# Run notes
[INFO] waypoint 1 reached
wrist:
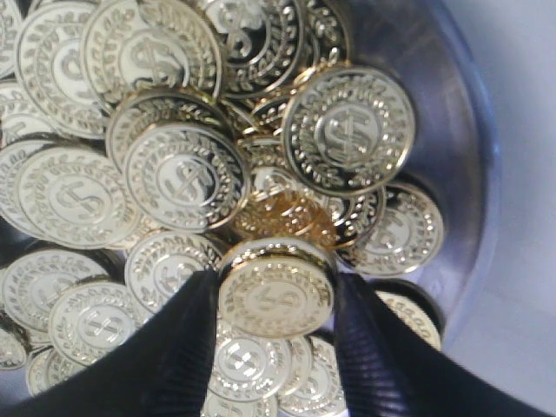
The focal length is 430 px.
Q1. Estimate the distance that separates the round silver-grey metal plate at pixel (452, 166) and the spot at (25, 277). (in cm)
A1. 13.2 cm

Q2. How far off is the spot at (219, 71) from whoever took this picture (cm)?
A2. 10.7 cm

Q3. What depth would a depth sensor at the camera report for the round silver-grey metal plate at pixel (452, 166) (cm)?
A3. 12.0 cm

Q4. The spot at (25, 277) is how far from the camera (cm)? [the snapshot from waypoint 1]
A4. 13.4 cm

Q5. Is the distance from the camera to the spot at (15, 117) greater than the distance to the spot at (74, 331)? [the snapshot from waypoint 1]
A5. no

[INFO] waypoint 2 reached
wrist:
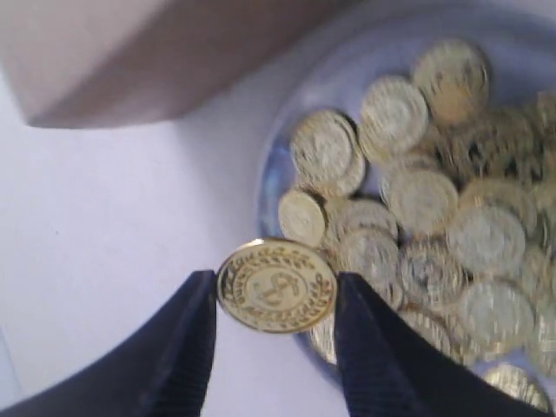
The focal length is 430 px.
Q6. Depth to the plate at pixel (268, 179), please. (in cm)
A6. 25.5 cm

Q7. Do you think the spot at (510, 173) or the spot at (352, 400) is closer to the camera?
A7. the spot at (352, 400)

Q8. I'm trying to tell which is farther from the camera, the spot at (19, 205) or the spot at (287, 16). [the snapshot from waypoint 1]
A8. the spot at (19, 205)

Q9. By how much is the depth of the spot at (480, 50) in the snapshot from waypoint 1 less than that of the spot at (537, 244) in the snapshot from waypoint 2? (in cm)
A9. 8.9 cm

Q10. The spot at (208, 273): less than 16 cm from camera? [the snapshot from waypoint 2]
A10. yes

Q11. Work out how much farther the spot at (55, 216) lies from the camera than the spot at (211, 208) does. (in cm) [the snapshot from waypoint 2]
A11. 9.2 cm

